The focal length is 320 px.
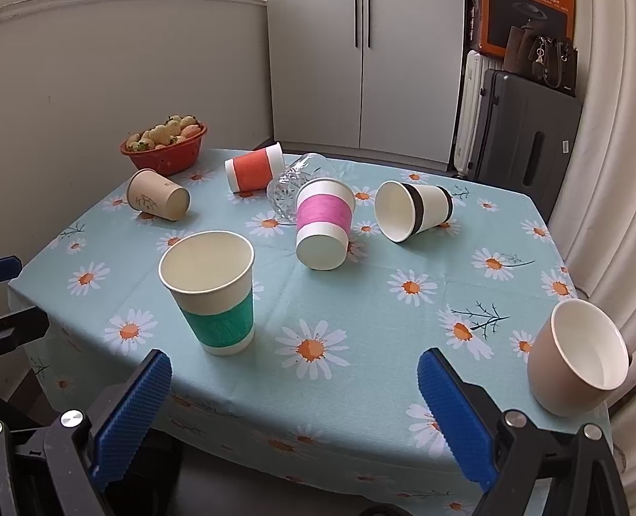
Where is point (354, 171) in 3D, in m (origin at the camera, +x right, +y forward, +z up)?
(0.068, 0.568, 0.157)

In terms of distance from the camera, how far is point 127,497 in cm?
34.1

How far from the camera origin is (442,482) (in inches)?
8.62

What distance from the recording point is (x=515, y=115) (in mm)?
910

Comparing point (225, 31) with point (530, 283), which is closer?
point (530, 283)

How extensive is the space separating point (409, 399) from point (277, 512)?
1.456ft

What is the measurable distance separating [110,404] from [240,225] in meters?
0.37

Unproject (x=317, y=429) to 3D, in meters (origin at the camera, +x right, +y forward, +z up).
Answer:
(0.002, 0.219, -0.131)

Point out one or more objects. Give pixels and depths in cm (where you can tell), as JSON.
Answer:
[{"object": "brown-banded cup", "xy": [413, 209], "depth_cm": 36.0}, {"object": "clear glass", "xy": [296, 178]}, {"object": "wall", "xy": [61, 93], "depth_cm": 52.4}, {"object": "teal-banded cup", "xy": [213, 292], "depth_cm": 20.7}, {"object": "pink-banded cup", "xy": [322, 223], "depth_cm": 33.3}, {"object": "tan printed cup", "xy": [157, 194], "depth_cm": 41.1}]

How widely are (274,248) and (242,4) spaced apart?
4.729 feet

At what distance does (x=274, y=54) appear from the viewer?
1461 millimetres

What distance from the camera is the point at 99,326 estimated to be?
28.0 centimetres

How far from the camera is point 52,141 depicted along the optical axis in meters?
0.55

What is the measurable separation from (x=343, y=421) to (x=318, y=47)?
5.531ft

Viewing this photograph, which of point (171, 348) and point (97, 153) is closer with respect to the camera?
point (171, 348)

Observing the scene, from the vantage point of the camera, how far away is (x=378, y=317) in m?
0.31

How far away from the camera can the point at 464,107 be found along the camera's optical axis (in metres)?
1.34

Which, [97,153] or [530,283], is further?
[97,153]
